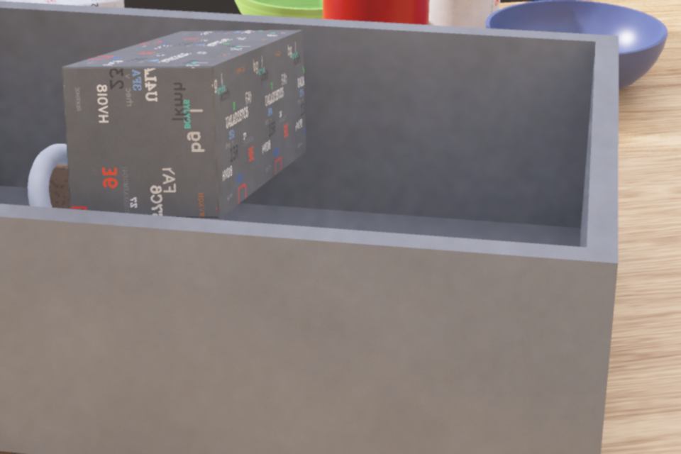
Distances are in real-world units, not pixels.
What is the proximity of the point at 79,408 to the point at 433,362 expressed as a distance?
164 millimetres

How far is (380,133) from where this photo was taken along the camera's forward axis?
96.0 cm

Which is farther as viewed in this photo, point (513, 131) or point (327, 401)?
point (513, 131)

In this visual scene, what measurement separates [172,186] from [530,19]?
587mm

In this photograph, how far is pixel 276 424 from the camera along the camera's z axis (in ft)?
2.348

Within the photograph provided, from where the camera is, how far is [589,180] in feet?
2.410

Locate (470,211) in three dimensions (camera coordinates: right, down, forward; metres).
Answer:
(0.078, -0.010, 0.972)

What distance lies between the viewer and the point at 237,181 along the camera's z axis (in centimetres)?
74.8

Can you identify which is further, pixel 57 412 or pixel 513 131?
pixel 513 131

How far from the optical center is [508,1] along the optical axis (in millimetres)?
1594

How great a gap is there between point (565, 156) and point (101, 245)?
35.1cm

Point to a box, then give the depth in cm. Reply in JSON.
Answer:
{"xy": [184, 121], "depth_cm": 71.0}

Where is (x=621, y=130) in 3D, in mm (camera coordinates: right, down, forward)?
(195, -67, 1124)

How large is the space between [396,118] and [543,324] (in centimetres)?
30.4

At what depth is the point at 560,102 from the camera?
0.935 meters

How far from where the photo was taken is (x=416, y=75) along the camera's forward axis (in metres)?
0.942

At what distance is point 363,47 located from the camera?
3.083ft

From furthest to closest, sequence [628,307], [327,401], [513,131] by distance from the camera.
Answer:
[513,131] → [628,307] → [327,401]
